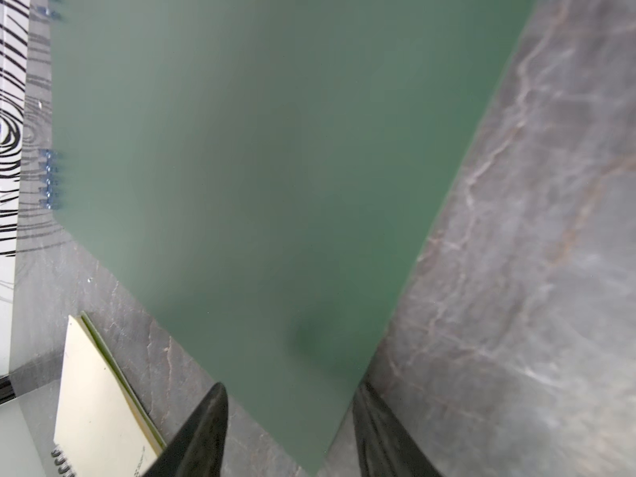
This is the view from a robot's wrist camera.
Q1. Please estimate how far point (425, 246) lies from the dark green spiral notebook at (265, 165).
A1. 6.5 cm

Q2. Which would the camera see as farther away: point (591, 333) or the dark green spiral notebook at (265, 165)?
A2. The dark green spiral notebook at (265, 165)

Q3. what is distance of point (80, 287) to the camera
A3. 20.9 cm

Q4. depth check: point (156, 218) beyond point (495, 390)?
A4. Yes

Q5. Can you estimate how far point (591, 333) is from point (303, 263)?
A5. 7.8 cm

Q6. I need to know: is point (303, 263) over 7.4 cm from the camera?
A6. Yes

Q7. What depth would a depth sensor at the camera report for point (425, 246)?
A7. 8.3 cm

